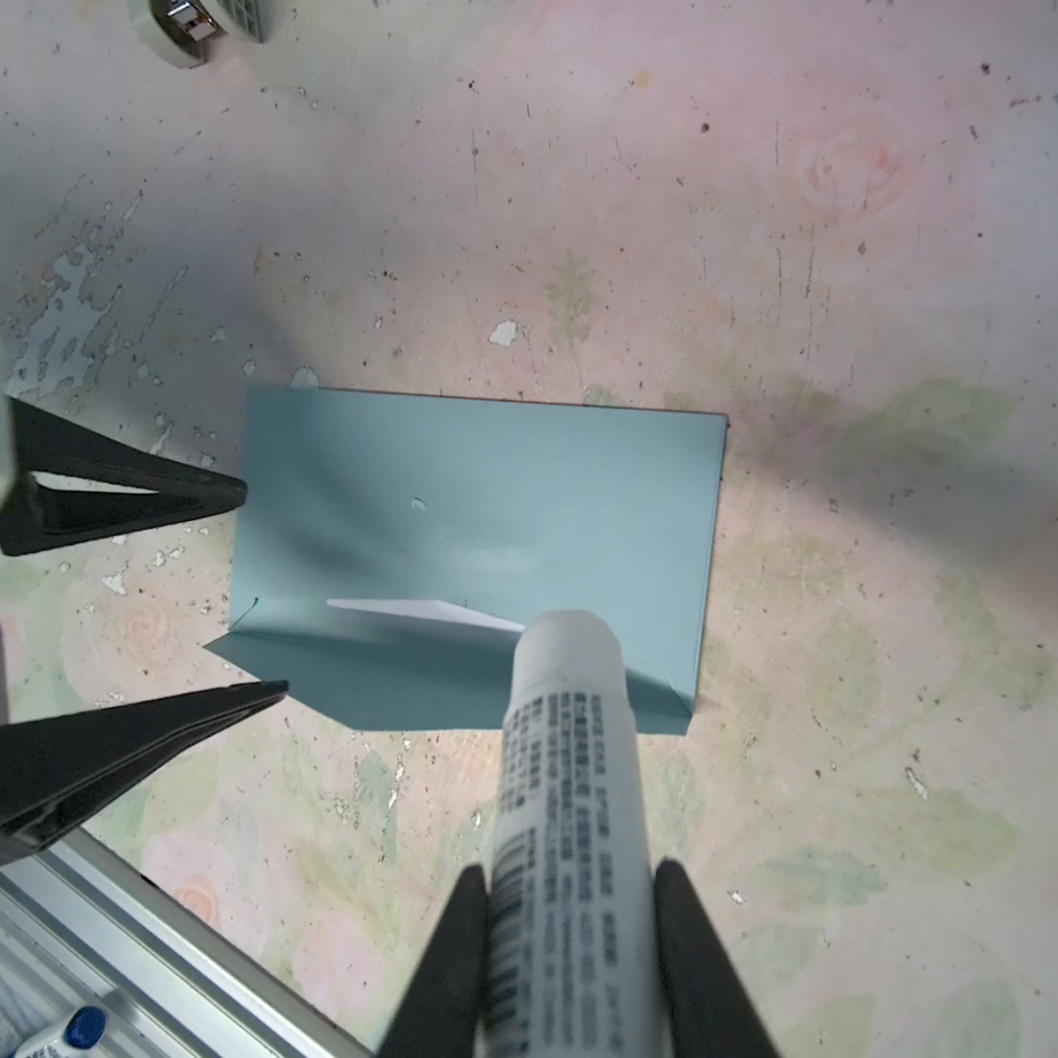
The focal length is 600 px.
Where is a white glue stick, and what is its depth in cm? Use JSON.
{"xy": [570, 927], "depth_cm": 7.0}
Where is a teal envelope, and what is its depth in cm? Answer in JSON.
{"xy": [506, 509], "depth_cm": 25.3}
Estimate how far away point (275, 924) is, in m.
0.287
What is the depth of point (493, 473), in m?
0.254
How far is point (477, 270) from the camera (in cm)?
25.5
